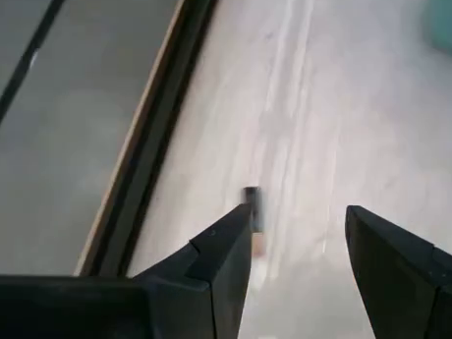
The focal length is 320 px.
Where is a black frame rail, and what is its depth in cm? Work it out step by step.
Position in the image: (151, 133)
Edge pixels: (134, 125), (169, 137)
Size in pixels = √((169 - 134)² + (137 - 125)²) = 37 px
Real size ≈ 2.6 cm
Distance from the camera = focal length · real size / size in pixels = 320 · 2.6 / 37 = 22.5 cm
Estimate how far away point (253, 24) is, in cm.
26.9
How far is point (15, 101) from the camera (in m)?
1.271
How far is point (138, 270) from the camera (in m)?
0.207
